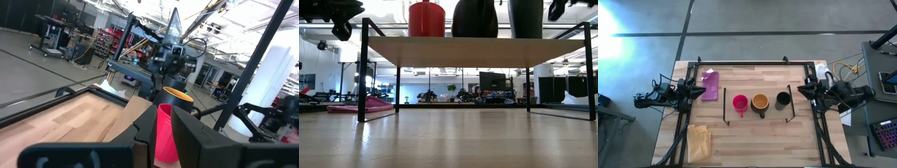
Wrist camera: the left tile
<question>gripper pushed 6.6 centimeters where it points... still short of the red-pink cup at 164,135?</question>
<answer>yes</answer>
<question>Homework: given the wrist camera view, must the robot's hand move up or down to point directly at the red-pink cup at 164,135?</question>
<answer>down</answer>
